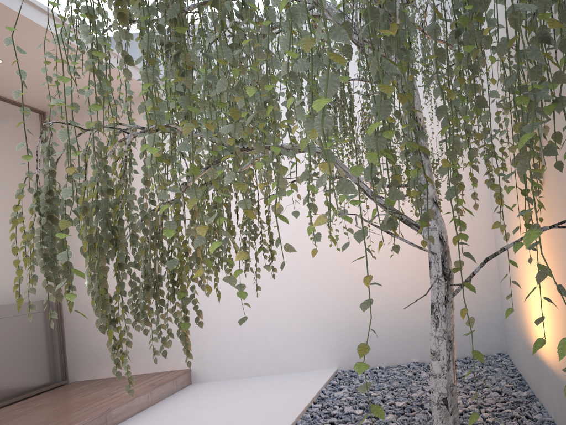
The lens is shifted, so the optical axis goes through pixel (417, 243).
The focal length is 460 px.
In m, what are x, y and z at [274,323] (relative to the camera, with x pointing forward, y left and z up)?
(4.11, 1.21, -0.70)

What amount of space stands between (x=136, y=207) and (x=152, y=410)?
2504 mm

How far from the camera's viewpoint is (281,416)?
2.93 metres

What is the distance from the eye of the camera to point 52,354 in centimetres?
406

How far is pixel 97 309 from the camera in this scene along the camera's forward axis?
3.60 feet

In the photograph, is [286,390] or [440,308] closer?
[440,308]

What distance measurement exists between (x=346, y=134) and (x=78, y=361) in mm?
3703

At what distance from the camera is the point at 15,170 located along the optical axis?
3874 mm

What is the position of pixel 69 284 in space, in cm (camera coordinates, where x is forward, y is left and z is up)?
(135, 100, -12)

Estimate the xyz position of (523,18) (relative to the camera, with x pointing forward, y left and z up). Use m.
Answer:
(0.71, -0.16, 0.34)

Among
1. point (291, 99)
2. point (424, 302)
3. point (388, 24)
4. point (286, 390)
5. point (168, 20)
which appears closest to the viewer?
point (291, 99)

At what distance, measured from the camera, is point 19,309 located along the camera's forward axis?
1249 millimetres

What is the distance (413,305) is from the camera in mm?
4050

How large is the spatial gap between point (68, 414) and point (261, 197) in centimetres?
207

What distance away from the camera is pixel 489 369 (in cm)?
356

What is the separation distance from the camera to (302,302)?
13.4ft

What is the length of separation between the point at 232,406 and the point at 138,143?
8.41 feet

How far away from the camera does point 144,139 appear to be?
1316 millimetres

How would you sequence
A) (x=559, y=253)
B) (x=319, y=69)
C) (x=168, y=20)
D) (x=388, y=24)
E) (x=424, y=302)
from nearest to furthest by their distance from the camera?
(x=388, y=24)
(x=168, y=20)
(x=319, y=69)
(x=559, y=253)
(x=424, y=302)

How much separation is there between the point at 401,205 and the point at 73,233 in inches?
117

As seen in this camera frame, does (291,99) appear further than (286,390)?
No

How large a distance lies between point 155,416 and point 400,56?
3425 millimetres

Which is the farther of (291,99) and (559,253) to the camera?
(559,253)
